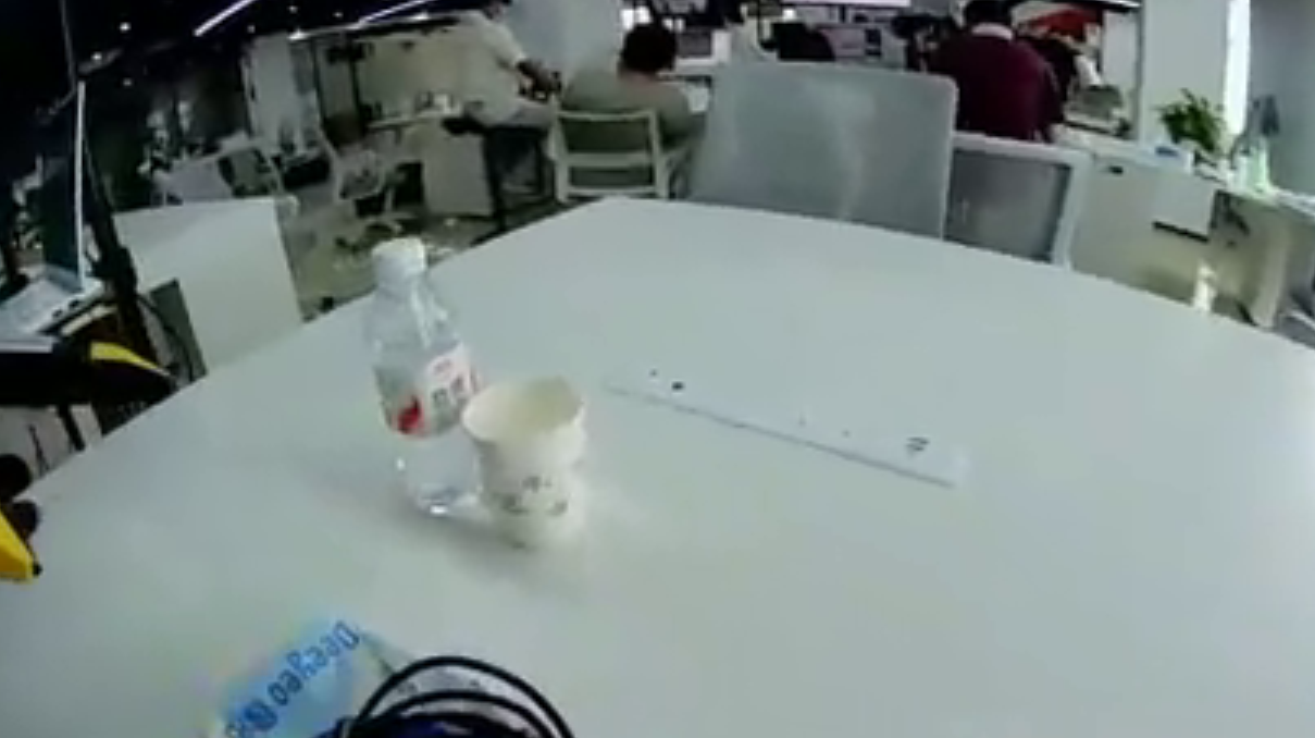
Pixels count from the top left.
- Is a gripper opening of 0.027 meters too small to fit around the cup?
(1) No (2) Yes
- 2
- To end up at the long white power strip, should the cup be nudged left or right?
(1) left (2) right
- 2
- For the long white power strip, the stationary target, which direction must the bottle be moved horizontally in the image?
(1) left (2) right
- 2
